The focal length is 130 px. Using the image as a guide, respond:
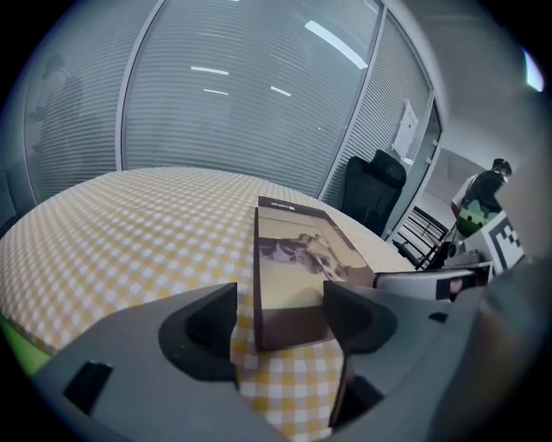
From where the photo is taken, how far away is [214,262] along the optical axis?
0.443ft

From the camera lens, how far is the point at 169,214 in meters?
0.171

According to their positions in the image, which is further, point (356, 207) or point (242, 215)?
point (356, 207)

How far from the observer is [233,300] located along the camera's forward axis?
0.079 metres

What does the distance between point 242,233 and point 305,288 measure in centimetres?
12.7

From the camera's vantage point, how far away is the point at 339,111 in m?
0.520

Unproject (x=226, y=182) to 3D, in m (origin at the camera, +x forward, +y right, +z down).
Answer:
(0.355, -0.148, -0.110)

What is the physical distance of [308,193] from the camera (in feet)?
2.504

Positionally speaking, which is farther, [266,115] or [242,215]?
[266,115]

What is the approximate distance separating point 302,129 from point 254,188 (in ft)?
1.357

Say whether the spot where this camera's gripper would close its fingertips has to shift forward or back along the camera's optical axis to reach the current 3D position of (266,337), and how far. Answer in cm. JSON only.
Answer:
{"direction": "back", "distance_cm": 4.8}

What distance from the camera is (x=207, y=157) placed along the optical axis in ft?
1.562

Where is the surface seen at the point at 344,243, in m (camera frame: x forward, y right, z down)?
(0.195, 0.109, 0.038)

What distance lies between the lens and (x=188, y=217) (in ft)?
0.594

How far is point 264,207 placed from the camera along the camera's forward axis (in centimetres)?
22.2

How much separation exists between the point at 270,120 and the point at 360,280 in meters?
0.616

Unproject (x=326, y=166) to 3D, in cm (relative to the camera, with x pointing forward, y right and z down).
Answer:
(69.2, 28.2, -31.4)

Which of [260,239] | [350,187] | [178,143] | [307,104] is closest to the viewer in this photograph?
[260,239]

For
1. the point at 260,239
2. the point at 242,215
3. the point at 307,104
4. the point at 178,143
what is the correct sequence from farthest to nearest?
the point at 307,104
the point at 178,143
the point at 242,215
the point at 260,239

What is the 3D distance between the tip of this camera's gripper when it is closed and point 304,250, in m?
0.054

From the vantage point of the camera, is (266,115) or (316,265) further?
(266,115)

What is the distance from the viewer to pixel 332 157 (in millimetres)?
669

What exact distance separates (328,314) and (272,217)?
149 mm

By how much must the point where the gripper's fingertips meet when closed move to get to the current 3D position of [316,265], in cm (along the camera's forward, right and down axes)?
(3.0, 3.7, -0.2)

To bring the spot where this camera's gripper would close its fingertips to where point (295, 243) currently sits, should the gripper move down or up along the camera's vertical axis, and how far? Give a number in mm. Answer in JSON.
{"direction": "up", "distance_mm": 24}

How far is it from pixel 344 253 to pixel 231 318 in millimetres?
164

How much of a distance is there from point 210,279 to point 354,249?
0.206m
